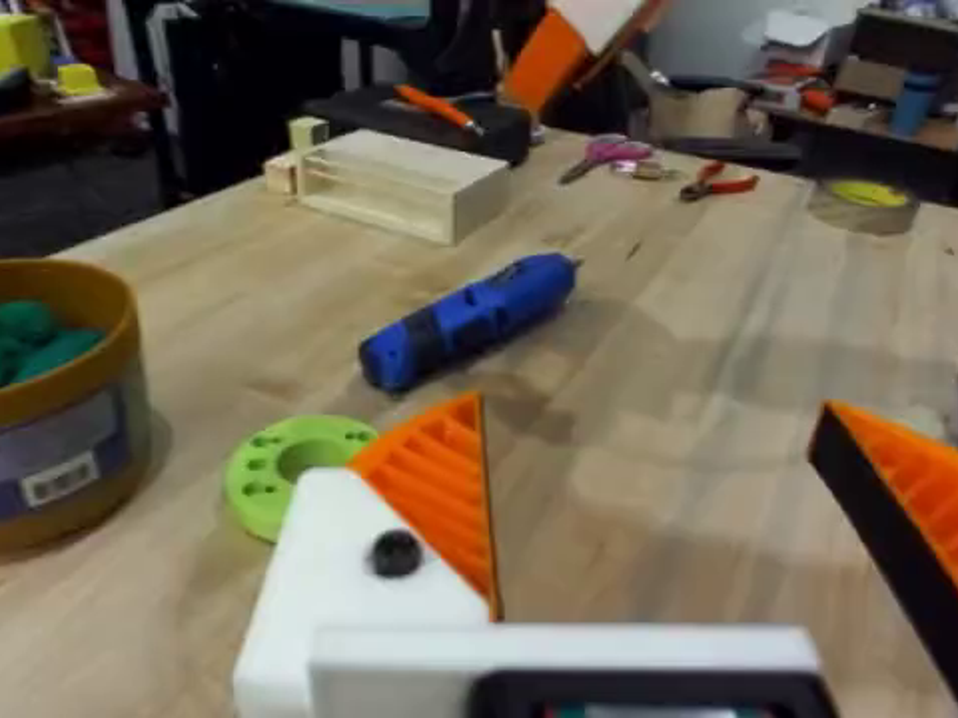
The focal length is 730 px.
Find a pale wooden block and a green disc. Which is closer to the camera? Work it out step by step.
Pale wooden block: pixel (406, 186), depth ≈ 68.6 cm
Green disc: pixel (304, 441), depth ≈ 40.4 cm
Comparison: 40.4 < 68.6
Answer: green disc
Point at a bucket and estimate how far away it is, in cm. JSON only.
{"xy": [2, 467], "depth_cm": 31.7}
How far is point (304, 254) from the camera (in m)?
0.648
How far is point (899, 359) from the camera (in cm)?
55.0
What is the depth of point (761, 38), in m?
2.154
